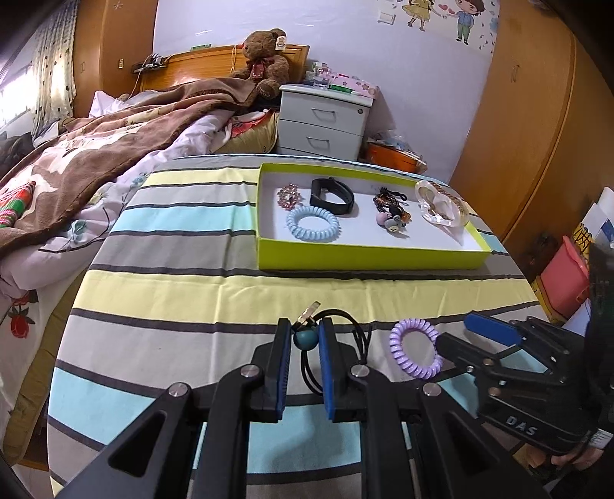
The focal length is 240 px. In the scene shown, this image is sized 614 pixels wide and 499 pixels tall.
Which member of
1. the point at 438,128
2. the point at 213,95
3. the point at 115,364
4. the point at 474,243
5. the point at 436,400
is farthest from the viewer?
the point at 438,128

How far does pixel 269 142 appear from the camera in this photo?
951mm

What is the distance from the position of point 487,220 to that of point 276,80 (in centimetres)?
114.0

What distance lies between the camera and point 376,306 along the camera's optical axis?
0.618ft

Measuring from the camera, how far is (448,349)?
0.136m

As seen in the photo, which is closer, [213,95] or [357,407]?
[357,407]

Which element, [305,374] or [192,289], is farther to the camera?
[192,289]

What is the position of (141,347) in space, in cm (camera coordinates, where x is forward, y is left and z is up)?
(13.2, 11.6, -5.9)

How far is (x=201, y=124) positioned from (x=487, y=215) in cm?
111.4

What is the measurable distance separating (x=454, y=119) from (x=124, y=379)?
1646mm

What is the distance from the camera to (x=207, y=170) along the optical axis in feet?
1.024

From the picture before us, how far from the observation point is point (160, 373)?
124 millimetres

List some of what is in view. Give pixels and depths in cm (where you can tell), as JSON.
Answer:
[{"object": "black cord necklace", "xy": [306, 338]}, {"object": "red bin", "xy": [564, 276]}, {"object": "lime tray", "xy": [368, 255], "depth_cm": 19.6}, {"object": "white nightstand", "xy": [324, 127], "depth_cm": 89.5}, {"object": "round table", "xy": [192, 284], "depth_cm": 17.6}, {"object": "purple coil hair tie", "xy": [415, 347]}]

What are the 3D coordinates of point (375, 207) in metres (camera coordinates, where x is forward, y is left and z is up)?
(0.294, -0.095, 0.074)

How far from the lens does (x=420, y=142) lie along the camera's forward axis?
1171 mm

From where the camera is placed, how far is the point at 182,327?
0.493ft

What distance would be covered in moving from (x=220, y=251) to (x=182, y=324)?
0.256 ft

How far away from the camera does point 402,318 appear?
184mm
